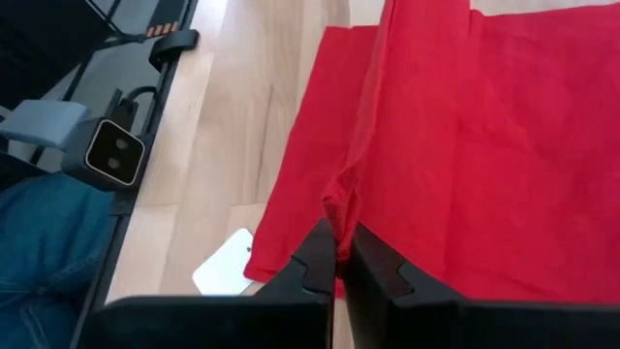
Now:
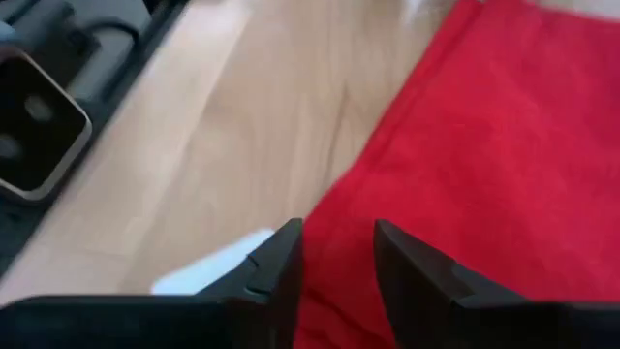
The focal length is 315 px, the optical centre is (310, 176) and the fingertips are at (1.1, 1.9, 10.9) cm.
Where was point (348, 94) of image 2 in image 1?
[273, 90]
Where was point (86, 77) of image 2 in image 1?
[136, 122]
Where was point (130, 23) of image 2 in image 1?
[150, 86]
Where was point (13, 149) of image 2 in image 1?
[116, 164]
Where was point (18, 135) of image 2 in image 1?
[116, 157]
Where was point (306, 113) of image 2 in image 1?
[251, 109]
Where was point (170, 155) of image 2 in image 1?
[186, 151]
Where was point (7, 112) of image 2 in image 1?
[109, 148]
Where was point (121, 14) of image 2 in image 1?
[143, 81]
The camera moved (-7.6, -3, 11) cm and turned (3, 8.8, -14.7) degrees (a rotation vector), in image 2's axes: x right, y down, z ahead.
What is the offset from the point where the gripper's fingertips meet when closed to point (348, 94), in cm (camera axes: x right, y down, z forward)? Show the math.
Same point in image 1: (273, 90)
Lens distortion: small
Without the rotation = (273, 90) rotated by (-3, -8.8, 14.7) degrees = (246, 93)
Parallax in x = 246 - 348 = -102 px
Pixels from centre = 246 - 310 = -64 px
Depth = (focal length · move right - pixels from centre · move ahead) / parallax = (315 · (-7.6) - (-64) · 11) / (-102) = (-2394 - (-704)) / (-102) = -1690 / (-102) = 16.6 cm
Right of the camera = (x - centre x) · depth / focal length = (348 - 310) · 16.6 / 315 = 2.0 cm
Down from the camera = (y - centre y) · depth / focal length = (94 - 176) · 16.6 / 315 = -4.3 cm
From the fingertips = (right, down, depth) - fingertips = (2.0, -4.3, 16.6) - (1.1, 1.9, 10.9) = (0.9, -6.2, 5.7) cm
Is that point where the fingertips would close? no
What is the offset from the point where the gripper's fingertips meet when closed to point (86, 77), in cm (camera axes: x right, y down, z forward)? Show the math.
Same point in image 1: (136, 122)
Lens distortion: small
Without the rotation = (136, 122) rotated by (-3, -8.8, 14.7) degrees = (90, 82)
Parallax in y = 82 - 77 = 5 px, too small to triangulate
Depth ≈ 15.4 cm
Right of the camera ≈ -11.1 cm
Down from the camera ≈ -4.9 cm
From the fingertips = (right, down, depth) - fingertips = (-11.1, -4.9, 15.4) - (1.1, 1.9, 10.9) = (-12.2, -6.8, 4.5) cm
Is that point where the fingertips would close? no
